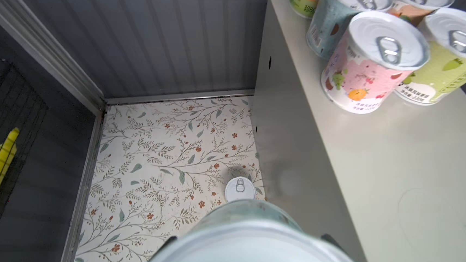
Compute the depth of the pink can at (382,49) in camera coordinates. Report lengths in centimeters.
16cm
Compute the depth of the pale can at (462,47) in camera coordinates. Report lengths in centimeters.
17cm
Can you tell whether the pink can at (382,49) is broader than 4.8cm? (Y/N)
Y
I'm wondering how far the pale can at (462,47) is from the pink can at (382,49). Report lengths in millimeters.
84mm
